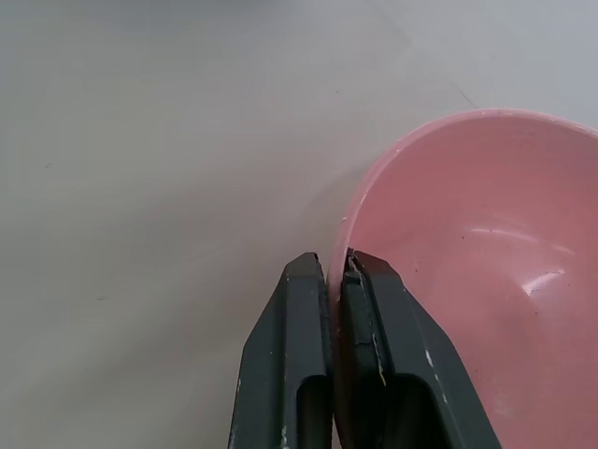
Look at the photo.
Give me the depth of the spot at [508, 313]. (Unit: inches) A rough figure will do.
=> 5 inches
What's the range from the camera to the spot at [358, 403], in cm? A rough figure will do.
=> 6 centimeters
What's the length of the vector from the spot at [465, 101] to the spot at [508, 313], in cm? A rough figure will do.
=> 15 centimeters
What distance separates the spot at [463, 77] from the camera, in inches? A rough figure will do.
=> 9 inches
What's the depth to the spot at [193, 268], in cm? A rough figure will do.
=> 12 centimeters
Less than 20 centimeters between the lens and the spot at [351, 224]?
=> Yep
